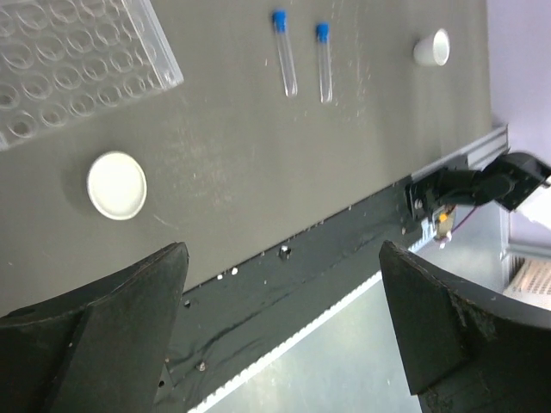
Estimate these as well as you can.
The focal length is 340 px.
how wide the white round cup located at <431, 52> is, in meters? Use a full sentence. The breadth of the white round cup located at <431, 52> is about 0.051 m.
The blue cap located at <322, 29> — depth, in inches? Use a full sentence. The blue cap located at <322, 29> is at a depth of 15.0 in.
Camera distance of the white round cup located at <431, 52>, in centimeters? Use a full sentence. The camera sees the white round cup located at <431, 52> at a depth of 47.9 cm.
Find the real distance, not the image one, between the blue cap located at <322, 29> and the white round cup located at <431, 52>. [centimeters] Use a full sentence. distance from the blue cap located at <322, 29> to the white round cup located at <431, 52> is roughly 19.7 cm
